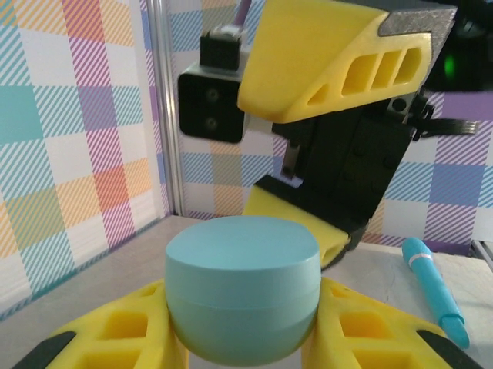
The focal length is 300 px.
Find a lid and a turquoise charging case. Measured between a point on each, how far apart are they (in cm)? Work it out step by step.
Lid: at (229, 261), depth ≈ 6.3 cm
Turquoise charging case: at (242, 274), depth ≈ 6.0 cm
Offset across the image ≈ 0.3 cm
Depth offset = 6.3 - 6.0 = 0.3 cm
Total distance = √(offset across the image² + depth offset²) = √(0.3² + 0.3²) = 0.4 cm
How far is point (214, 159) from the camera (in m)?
0.828
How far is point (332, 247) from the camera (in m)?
0.143
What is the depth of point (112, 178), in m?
0.680
